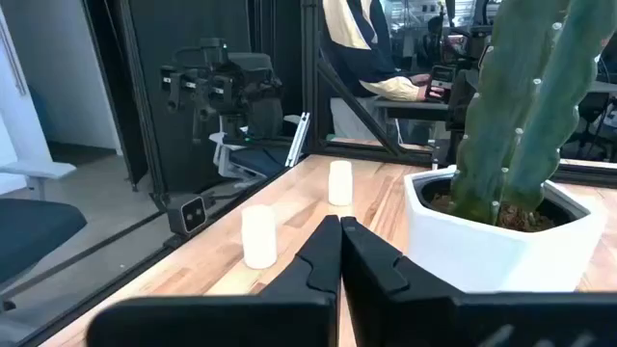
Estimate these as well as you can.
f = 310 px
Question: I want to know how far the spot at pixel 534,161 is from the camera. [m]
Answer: approx. 0.22m

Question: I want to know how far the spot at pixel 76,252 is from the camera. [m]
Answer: approx. 1.91m

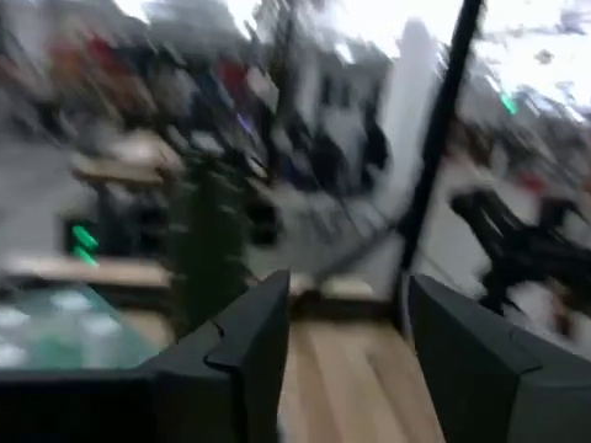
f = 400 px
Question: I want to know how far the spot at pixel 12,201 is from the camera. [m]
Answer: approx. 3.71m

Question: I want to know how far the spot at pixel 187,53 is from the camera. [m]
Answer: approx. 4.97m

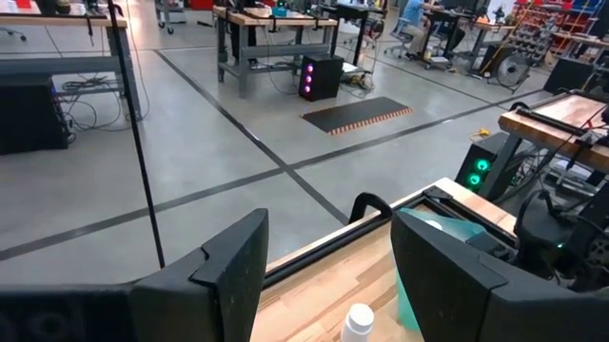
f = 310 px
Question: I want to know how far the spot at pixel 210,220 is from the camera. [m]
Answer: approx. 1.91m

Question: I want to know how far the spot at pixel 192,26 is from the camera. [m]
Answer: approx. 6.28m

